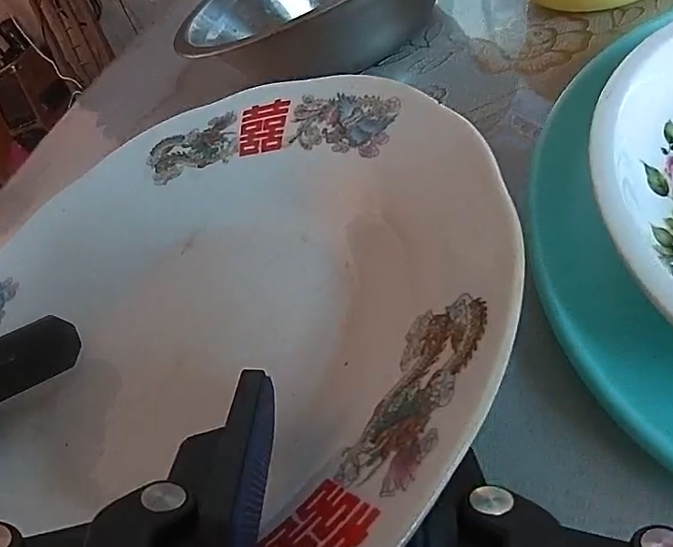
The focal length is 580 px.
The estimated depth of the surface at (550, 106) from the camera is 20cm.
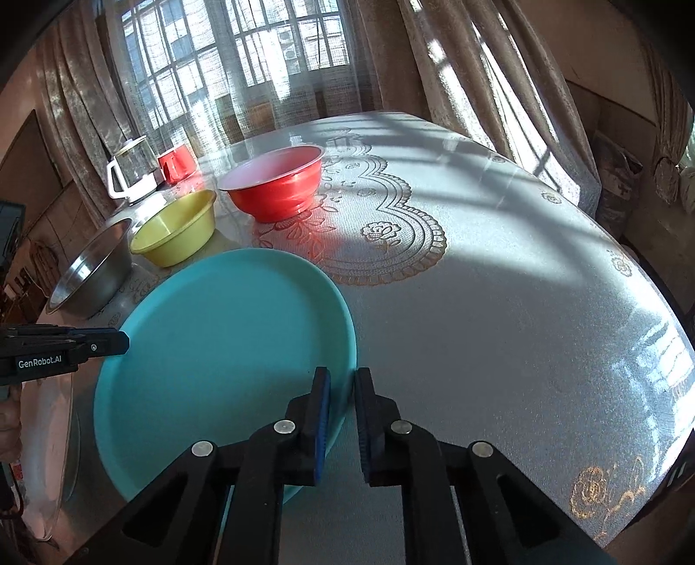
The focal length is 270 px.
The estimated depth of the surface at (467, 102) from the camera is 60cm.
